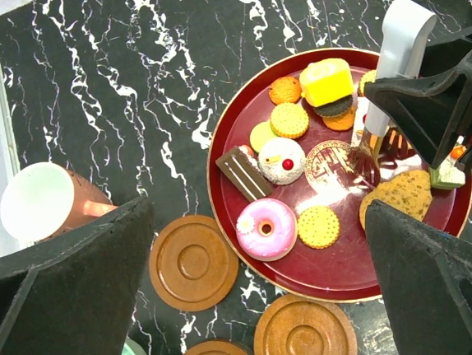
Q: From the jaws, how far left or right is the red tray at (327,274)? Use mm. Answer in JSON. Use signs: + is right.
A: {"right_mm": 74}
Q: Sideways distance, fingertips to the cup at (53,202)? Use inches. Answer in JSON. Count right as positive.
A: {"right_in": -8.5}
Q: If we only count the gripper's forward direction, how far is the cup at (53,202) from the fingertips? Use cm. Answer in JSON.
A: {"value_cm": 11.8}
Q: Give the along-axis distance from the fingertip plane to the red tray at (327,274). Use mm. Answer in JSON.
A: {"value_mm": 74}
